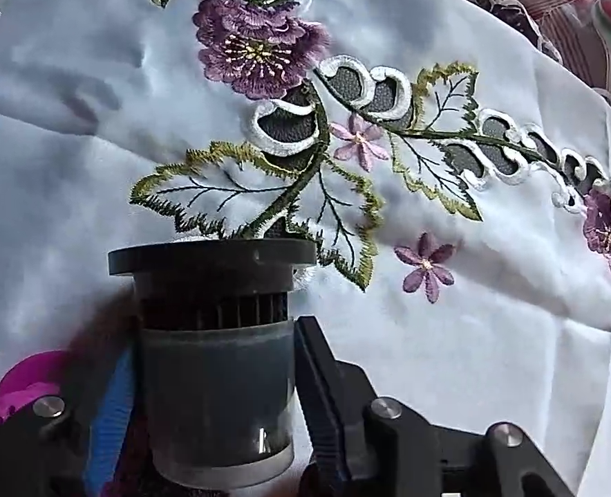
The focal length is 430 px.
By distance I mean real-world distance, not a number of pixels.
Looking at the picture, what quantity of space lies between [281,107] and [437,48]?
0.340 ft

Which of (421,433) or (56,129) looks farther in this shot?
(56,129)

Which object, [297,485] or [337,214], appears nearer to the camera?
[297,485]

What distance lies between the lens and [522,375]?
17.5 centimetres

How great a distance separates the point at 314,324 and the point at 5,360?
10.3 cm

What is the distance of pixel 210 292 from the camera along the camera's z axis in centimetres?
9.8

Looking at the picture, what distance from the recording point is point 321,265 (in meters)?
0.159

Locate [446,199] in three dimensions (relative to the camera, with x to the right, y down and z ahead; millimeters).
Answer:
(64, -20, 182)

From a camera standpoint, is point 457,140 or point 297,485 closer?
point 297,485

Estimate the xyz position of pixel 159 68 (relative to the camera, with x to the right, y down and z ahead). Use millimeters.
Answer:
(-59, -76, 159)

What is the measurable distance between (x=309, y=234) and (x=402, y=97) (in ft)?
0.285

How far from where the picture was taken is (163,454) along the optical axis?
3.76 inches

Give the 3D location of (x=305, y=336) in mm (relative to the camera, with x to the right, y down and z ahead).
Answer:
(0, 24, 113)

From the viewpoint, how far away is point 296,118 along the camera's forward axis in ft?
0.563

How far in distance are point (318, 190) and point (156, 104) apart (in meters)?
0.073

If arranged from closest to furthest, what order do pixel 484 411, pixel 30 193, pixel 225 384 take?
pixel 225 384 → pixel 30 193 → pixel 484 411

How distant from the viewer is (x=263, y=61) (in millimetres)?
175

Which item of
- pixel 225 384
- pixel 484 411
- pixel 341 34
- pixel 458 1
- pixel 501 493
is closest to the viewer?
pixel 501 493

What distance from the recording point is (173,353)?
0.315 feet

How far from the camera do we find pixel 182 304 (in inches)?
3.83

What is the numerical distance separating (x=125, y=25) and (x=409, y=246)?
0.157 meters

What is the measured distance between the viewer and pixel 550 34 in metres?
0.252

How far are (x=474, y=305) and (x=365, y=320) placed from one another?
54 millimetres
